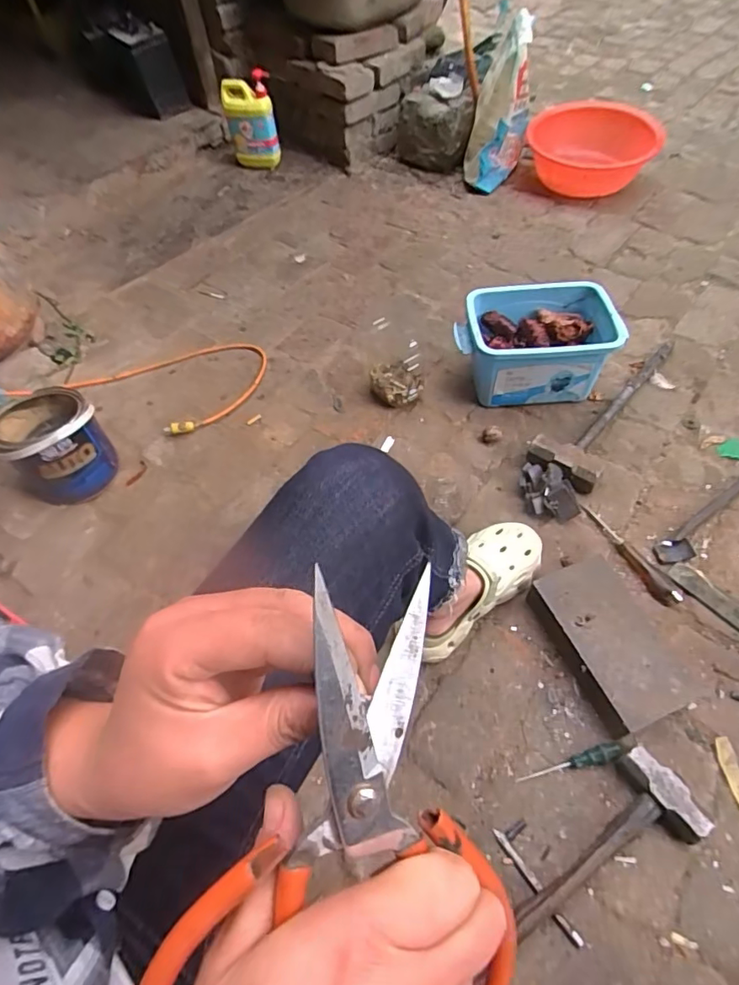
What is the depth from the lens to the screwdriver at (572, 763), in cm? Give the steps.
Opposite edges: (516, 778), (624, 751)
True span across the line of sight ≈ 13.8 cm
Span in the image = sqrt((624 - 516)^2 + (778 - 751)^2) = 111 px
Focal length ≈ 520 px
Distance = focal length * true span / span in the image = 520 * 13.8 / 111 = 64.6 cm
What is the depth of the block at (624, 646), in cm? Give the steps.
Opposite edges: (565, 567), (663, 719)
True span across the line of sight ≈ 24.8 cm
Span in the image = sqrt((663 - 565)^2 + (719 - 567)^2) = 181 px
Distance = focal length * true span / span in the image = 520 * 24.8 / 181 = 71.2 cm
